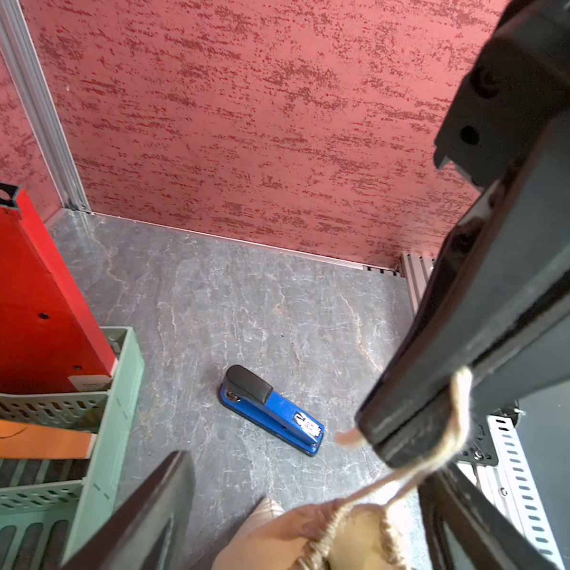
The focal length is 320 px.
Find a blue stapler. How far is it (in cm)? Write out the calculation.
Pixel: (247, 394)
Endpoints: (223, 380), (322, 438)
Apparent size = √((322 - 223)² + (438 - 380)²) = 115 px
Real size ≈ 14.5 cm
Depth = focal length · real size / apparent size = 320 · 14.5 / 115 = 40.3 cm
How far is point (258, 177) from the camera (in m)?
0.64
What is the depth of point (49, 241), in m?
0.23
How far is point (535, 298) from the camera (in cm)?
6.8
